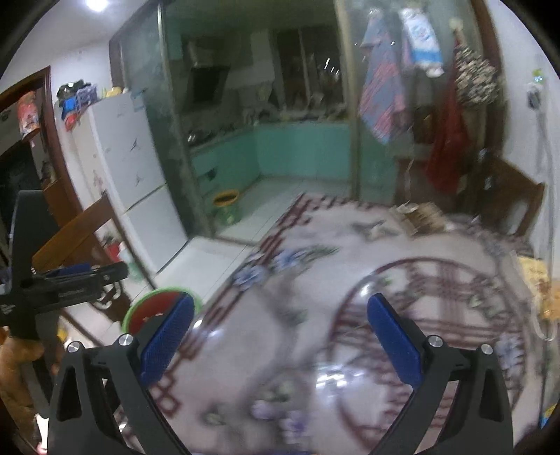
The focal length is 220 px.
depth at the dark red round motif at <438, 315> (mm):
292
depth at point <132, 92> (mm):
1004
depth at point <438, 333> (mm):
264
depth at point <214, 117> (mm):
2465
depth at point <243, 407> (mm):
227
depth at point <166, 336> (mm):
79
